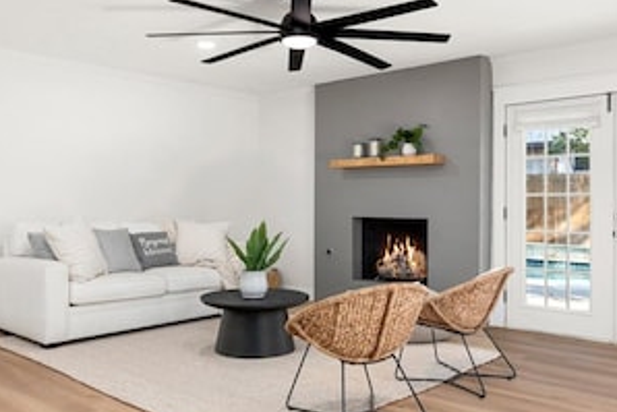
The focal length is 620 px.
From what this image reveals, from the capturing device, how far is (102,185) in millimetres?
6031

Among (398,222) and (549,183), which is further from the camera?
(398,222)

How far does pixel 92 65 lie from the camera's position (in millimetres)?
5874

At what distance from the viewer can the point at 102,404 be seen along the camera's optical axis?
3327 millimetres

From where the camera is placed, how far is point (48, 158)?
18.4 feet

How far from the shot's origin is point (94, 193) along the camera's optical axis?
19.6ft

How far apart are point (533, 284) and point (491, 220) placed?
659 mm

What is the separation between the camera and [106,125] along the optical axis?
603 centimetres

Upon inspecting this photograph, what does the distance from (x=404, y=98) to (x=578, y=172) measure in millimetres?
1746

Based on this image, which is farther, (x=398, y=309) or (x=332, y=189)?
(x=332, y=189)

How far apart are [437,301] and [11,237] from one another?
3675 mm

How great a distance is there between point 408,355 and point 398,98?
2694 mm

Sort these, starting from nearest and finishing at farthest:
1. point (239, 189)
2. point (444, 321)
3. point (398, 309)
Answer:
point (398, 309)
point (444, 321)
point (239, 189)

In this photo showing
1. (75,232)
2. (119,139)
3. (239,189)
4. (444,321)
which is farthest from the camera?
(239,189)

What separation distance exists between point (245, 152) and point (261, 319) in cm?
345

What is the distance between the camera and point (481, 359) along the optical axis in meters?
4.37

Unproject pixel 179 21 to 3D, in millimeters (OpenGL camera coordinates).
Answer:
(-952, 1343, -4519)

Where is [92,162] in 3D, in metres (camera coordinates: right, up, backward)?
(-2.10, 0.42, -5.94)

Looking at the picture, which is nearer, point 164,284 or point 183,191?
point 164,284

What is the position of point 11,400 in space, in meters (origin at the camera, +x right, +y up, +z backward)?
(-1.65, -1.08, -3.38)

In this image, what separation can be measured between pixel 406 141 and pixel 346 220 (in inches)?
44.1

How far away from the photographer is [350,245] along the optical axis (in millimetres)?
6494

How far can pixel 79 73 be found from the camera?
580cm
